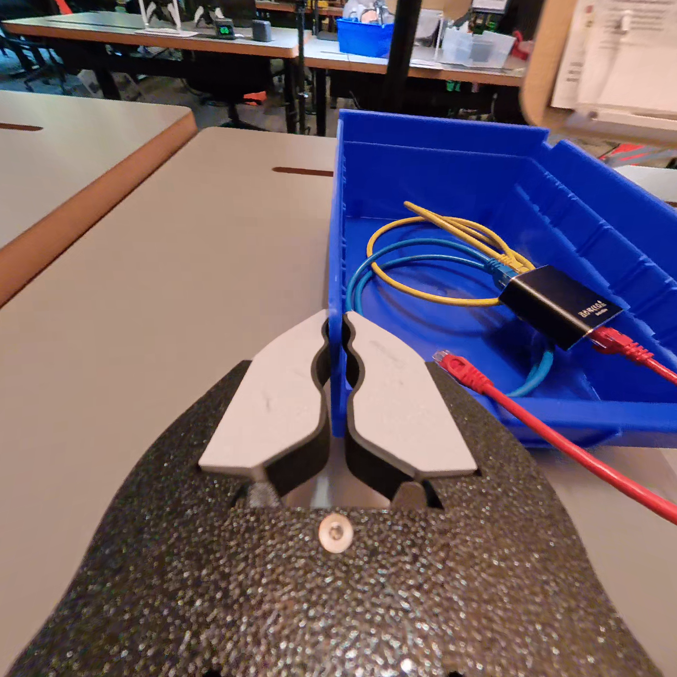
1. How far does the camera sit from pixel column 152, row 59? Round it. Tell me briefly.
Roughly 52 inches from the viewpoint.
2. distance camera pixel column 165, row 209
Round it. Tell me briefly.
13 inches.
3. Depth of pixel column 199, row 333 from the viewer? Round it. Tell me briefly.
9 inches, roughly.
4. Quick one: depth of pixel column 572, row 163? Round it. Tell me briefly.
Depth: 10 inches.
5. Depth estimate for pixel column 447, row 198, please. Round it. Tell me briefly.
About 13 inches.
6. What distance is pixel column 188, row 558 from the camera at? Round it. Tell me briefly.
2 inches or so.
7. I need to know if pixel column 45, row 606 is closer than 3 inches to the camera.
Nope
